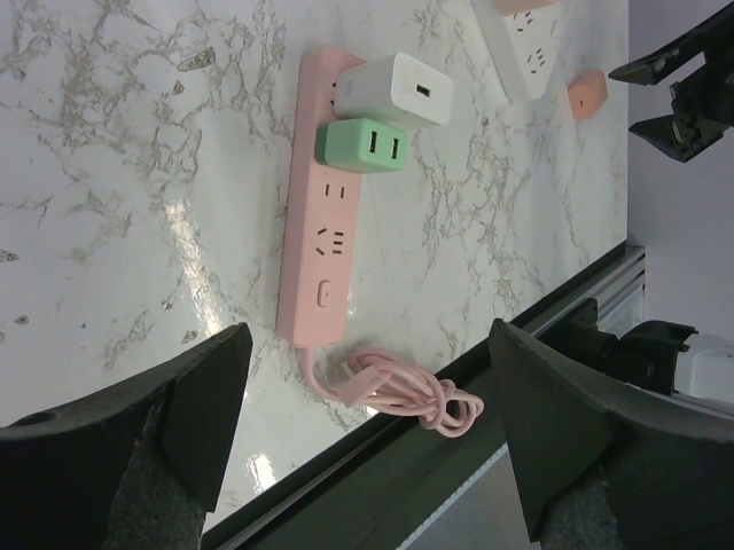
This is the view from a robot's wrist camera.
**Question:** quick one: x, y, z of the white adapter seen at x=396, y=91 from the camera in inches? axes x forward, y left, z up.
**Answer:** (10.2, -0.5, 4.2)

**Question:** What is the camera-relative position of the pink power strip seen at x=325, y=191, in inches, with the axes x forward, y left, z up?
**Answer:** (11.9, 1.3, 2.2)

**Question:** Locate the green plug in 3D relative to the camera. Output x, y, z in inches, where the axes are x forward, y left, z up.
**Answer:** (10.3, 0.2, 3.0)

